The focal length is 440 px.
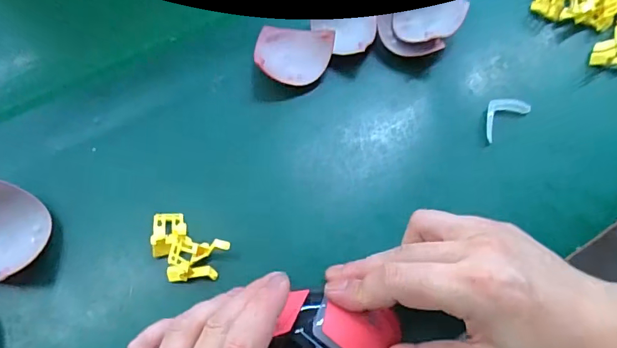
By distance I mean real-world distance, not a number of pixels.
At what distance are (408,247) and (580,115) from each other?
0.211m

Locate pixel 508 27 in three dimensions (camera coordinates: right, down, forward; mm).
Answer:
(180, -132, 399)

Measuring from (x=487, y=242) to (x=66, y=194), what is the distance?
274 mm

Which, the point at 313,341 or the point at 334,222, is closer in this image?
the point at 313,341

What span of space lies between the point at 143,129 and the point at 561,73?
34.6 cm

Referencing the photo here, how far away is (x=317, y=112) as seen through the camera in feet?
1.221

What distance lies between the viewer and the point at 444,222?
266 millimetres

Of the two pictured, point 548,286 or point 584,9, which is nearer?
point 548,286

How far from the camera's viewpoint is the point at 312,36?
13.79 inches

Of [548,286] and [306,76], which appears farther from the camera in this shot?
[306,76]

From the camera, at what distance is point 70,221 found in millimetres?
301

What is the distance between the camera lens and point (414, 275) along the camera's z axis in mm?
230

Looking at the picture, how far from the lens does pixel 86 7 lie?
0.858 meters

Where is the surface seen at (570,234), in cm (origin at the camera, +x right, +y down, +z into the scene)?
(18.4, 4.2, 31.3)

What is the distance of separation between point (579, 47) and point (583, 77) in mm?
32

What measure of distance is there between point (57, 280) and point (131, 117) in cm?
12.6

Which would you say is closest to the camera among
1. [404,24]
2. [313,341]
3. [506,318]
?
[506,318]

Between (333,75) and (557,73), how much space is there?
191 mm

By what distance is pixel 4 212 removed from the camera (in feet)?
0.940

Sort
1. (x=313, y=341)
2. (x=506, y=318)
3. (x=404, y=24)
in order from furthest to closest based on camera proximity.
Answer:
(x=404, y=24), (x=313, y=341), (x=506, y=318)

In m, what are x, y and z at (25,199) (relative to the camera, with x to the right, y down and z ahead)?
(-0.185, 0.016, 0.290)

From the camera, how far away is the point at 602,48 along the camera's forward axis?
37.3 centimetres

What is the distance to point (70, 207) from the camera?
30.5 cm
